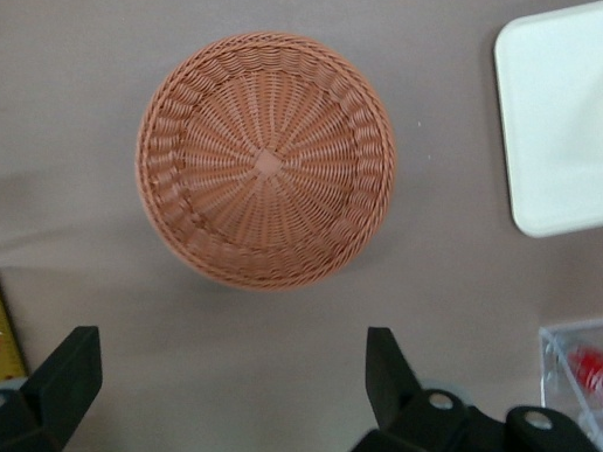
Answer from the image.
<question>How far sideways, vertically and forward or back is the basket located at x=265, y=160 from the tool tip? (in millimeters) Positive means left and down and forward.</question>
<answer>[-8, -22, 395]</answer>
